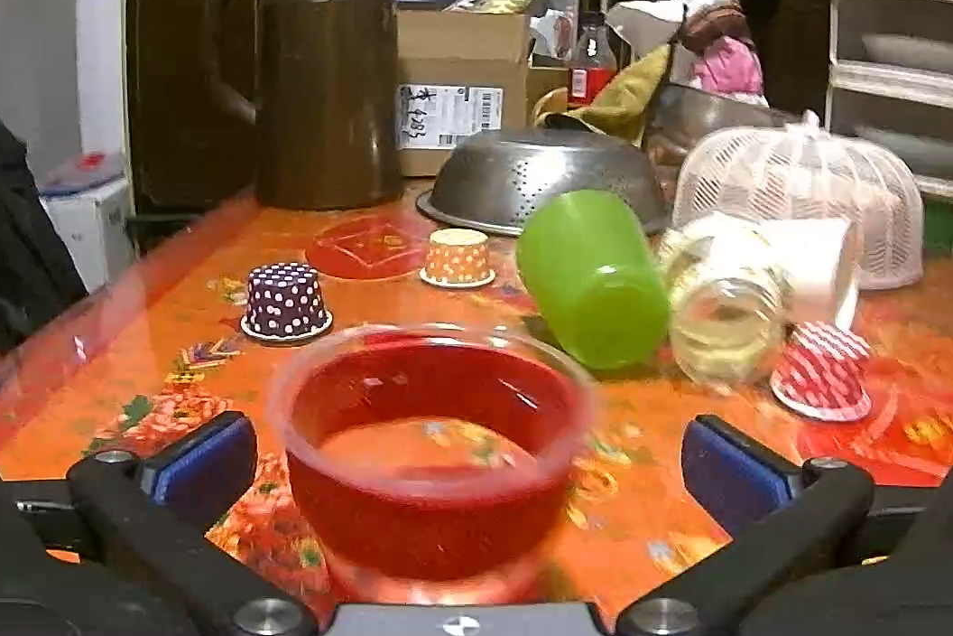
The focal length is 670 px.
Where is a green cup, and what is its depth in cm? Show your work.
Location: (591, 278)
Edges: (538, 312), (654, 254)
Apparent size = √((654 − 538)² + (312 − 254)²) = 130 px
Physical size ≈ 6.2 cm
Distance = focal length × physical size ÷ apparent size = 670 × 6.2 ÷ 130 = 32.0 cm
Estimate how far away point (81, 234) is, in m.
1.109
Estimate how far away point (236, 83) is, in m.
0.620
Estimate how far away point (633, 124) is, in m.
0.741
